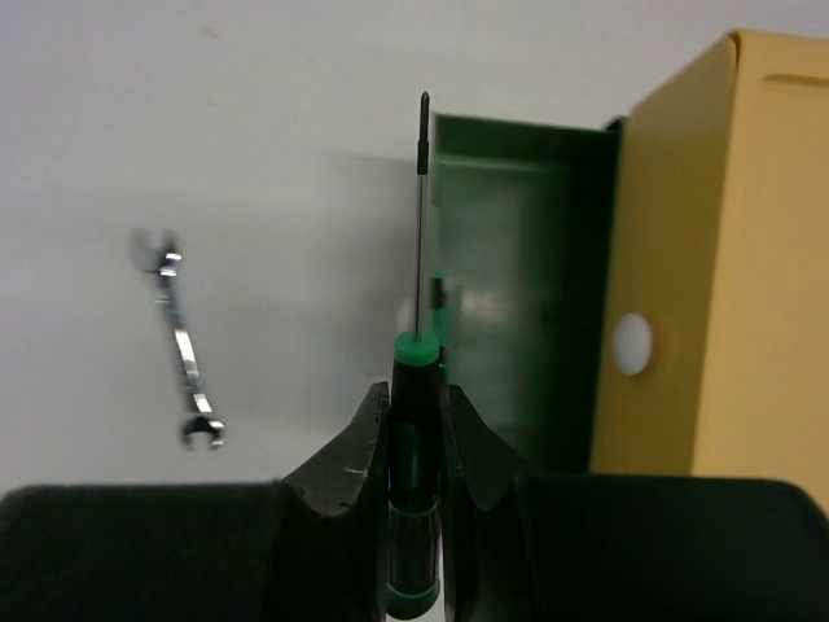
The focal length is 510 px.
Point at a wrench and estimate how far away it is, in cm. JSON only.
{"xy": [159, 262], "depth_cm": 34.9}
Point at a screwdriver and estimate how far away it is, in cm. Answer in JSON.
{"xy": [412, 590], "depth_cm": 13.3}
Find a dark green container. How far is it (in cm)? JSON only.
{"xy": [520, 191], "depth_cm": 28.3}
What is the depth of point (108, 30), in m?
0.342
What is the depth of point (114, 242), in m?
0.346
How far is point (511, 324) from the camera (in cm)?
28.6
